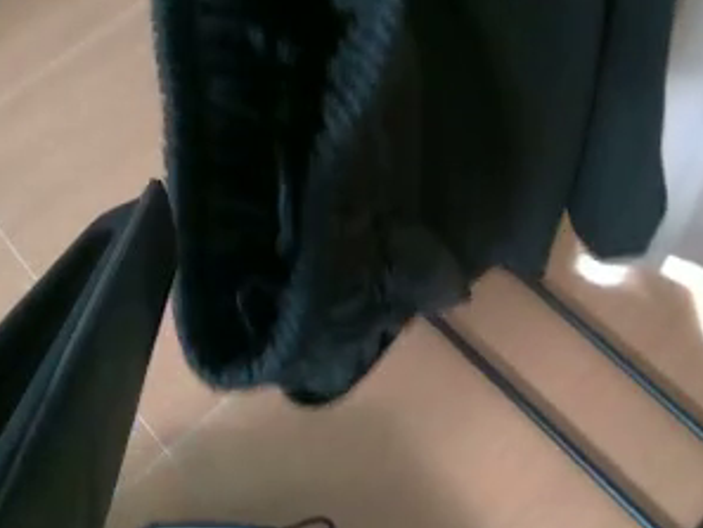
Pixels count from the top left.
In this picture, how far from the camera is the spot at pixel <656, 436>?
A) 1.19 metres
B) 0.77 metres
A)
How far back from the lens is the spot at pixel <614, 346>?
A) 5.32 metres
B) 2.59 metres
C) 10.96 metres
D) 1.26 metres
D)
Identify whichever of the spot at pixel <1, 1> and the spot at pixel <408, 488> lies farther from the camera.
A) the spot at pixel <408, 488>
B) the spot at pixel <1, 1>
B)
Which has the larger depth value, the spot at pixel <595, 403> or the spot at pixel <81, 126>?
A) the spot at pixel <81, 126>
B) the spot at pixel <595, 403>
A)
distance from camera to the spot at pixel <112, 100>?
A) 15.28 metres
B) 1.59 metres
C) 3.38 metres
D) 7.18 metres
B)
